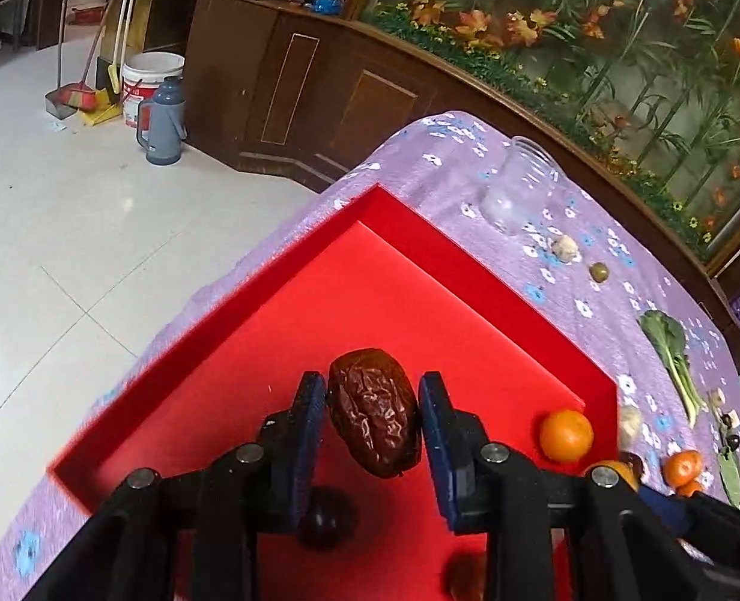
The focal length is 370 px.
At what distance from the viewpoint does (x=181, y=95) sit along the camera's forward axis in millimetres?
1131

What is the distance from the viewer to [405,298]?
22.9 centimetres

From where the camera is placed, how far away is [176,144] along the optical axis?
50.00 inches

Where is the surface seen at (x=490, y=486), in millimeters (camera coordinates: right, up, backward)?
(27, -42, -73)

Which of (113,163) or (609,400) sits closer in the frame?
(609,400)

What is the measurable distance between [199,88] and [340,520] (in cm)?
162.4

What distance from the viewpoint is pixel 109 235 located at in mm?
1013

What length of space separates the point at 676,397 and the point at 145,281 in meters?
1.262

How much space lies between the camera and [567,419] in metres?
0.193

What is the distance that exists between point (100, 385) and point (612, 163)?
178.8cm

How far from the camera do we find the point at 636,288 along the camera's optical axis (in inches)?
17.96

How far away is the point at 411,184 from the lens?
0.329 metres

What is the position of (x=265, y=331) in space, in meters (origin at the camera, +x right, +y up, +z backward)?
(-0.050, -0.015, -0.172)

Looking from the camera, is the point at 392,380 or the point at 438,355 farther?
the point at 438,355

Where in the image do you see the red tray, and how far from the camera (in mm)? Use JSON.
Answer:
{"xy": [398, 301], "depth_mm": 225}

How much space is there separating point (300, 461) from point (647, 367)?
1.383 ft

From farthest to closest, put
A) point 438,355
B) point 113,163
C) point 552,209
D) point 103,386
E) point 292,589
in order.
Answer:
point 113,163 > point 103,386 > point 552,209 > point 438,355 > point 292,589

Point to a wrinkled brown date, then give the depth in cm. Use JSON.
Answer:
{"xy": [374, 412], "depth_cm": 10.9}

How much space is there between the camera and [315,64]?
116.4cm
